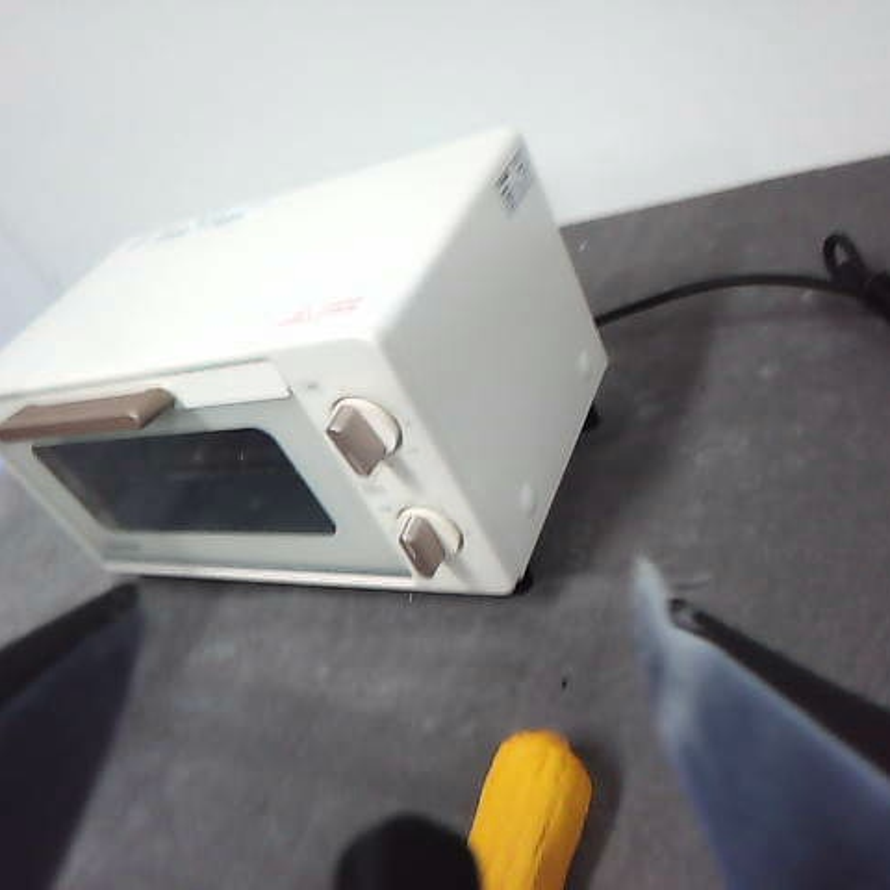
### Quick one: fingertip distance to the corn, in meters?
0.259

